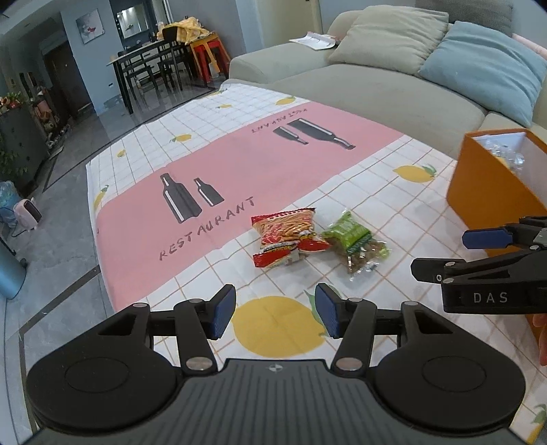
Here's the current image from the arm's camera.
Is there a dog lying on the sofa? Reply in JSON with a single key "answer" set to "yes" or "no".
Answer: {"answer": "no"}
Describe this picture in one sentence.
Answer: A black gripper faces a few small, colourful packets on a patterned cloth, with a sofa and cushions behind and a cardboard box to the right.
depth of point (303, 125)
Answer: Somewhere near 52.4cm.
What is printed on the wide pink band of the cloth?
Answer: Dark kitchen utensil shapes are printed on the pink band.
What's the depth of the tablecloth near (239, 164) in this frame?
Answer: Maybe 45.3cm.
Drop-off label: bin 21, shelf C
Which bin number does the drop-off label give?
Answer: Bin 21
